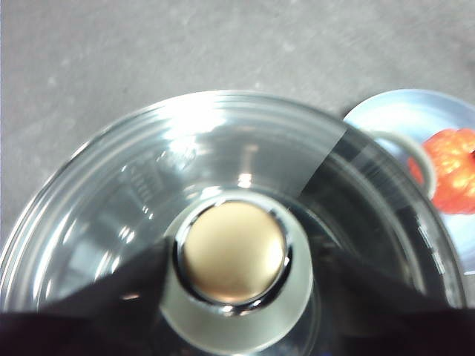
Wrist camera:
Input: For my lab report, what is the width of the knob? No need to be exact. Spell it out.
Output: four centimetres
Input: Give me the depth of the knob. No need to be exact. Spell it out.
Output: twelve centimetres
